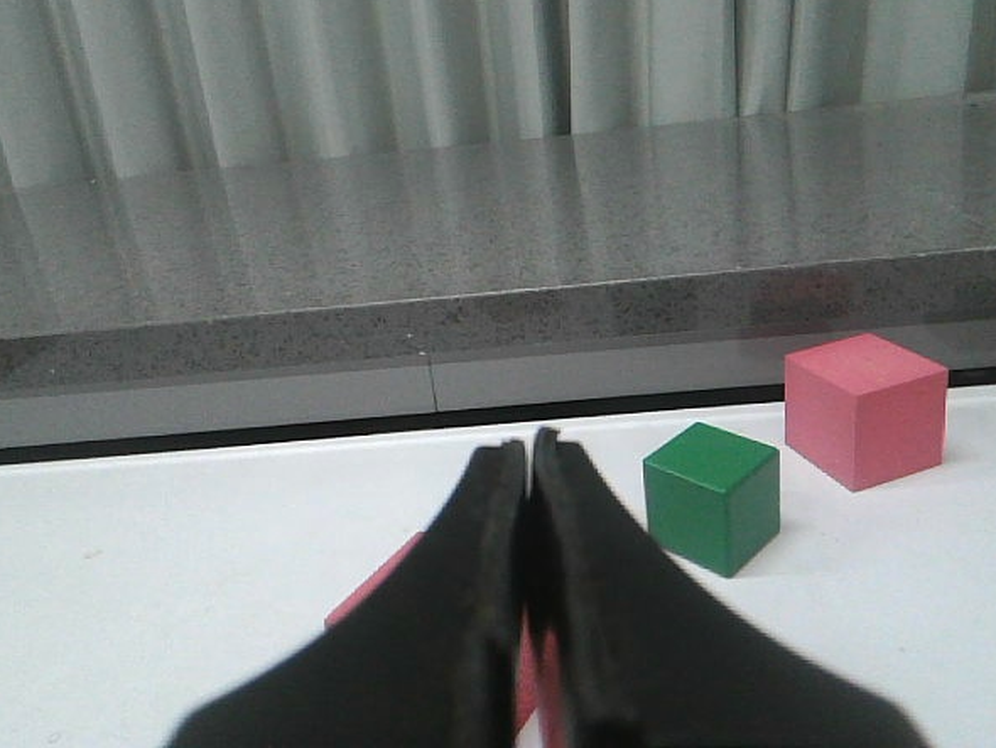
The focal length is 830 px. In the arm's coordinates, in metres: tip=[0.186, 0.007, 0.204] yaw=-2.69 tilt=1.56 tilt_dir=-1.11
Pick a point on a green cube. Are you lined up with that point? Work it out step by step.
Green cube: pixel (713, 497)
Spot straight below the gripper: below the image
Error right in the image ≈ 0.071 m
Error up in the image ≈ 0.229 m
Image right, in the arm's axes = (cos(yaw), sin(yaw)) = (cos(-2.69), sin(-2.69)) = (-0.900, -0.436)
Image up, in the arm's axes = (-sin(yaw), cos(yaw)) = (0.436, -0.900)
Move = error right · image right + error up · image up = 0.071 · (-0.900, -0.436) + 0.229 · (0.436, -0.900) = (0.036, -0.237) m
Target = tip + move = (0.186, 0.007) + (0.036, -0.237) = (0.222, -0.230) m
Distance to move = √(0.036² + (-0.237)²) = 0.240 m
Lined up (within 0.02 m)? 0.240 ≥ 0.02, so no
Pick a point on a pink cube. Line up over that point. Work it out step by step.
Pink cube: pixel (865, 409)
Spot straight below the gripper: below the image
Error right in the image ≈ 0.161 m
Error up in the image ≈ 0.285 m
Image right, in the arm's axes = (cos(yaw), sin(yaw)) = (cos(-2.69), sin(-2.69)) = (-0.900, -0.436)
Image up, in the arm's axes = (-sin(yaw), cos(yaw)) = (0.436, -0.900)
Move = error right · image right + error up · image up = 0.161 · (-0.900, -0.436) + 0.285 · (0.436, -0.900) = (-0.021, -0.327) m
Target = tip + move = (0.186, 0.007) + (-0.021, -0.327) = (0.165, -0.320) m
Distance to move = √((-0.021)² + (-0.327)²) = 0.328 m
Lined up before moving (within 0.02 m)? 0.328 ≥ 0.02, so no
